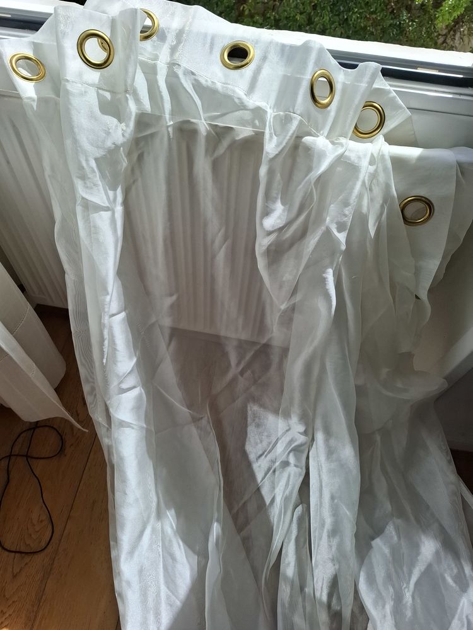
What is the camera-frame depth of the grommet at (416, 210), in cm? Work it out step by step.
Opposite edges: (400, 210), (434, 210)
Actual span parallel to the image plane: about 6.4 cm
Span in the image = 434 - 400 = 34 px
Focal length: about 420 px
Distance from the camera = focal length * actual span / span in the image = 420 * 6.4 / 34 = 79.1 cm
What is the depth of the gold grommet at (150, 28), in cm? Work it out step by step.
Opposite edges: (146, 9), (143, 41)
Actual span parallel to the image plane: about 6.0 cm
Span in the image = sqrt((146 - 143)^2 + (41 - 9)^2) = 32 px
Distance from the camera = focal length * actual span / span in the image = 420 * 6.0 / 32 = 78.8 cm
